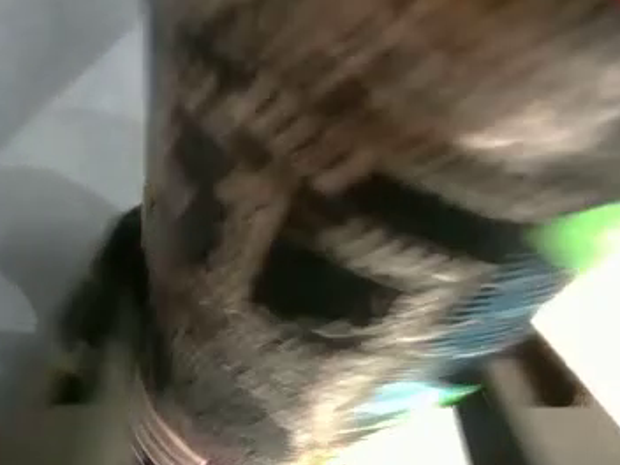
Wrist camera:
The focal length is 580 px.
### Is point x=132, y=178 farther from the camera than point x=90, y=29? Reply YES or NO.
NO.

### Does point x=129, y=150 fall at a range of less than 0.14 m from the camera? Reply YES or NO.
NO.

### Calculate the distance from point x=67, y=233 to point x=90, y=29. In m, please. Roughly is fine. Number only.
0.11

### Point x=67, y=233 — depth (m)? Roughly is fine. Number only.
0.19

### What is the depth value of point x=4, y=310 (m)? Roughly is fine. Number only.
0.16

### is point x=34, y=46 further away than 0.1 m from cam
Reply YES or NO.
YES.

### what depth is point x=87, y=247 at
In m, please. Roughly is fine. Number only.
0.18

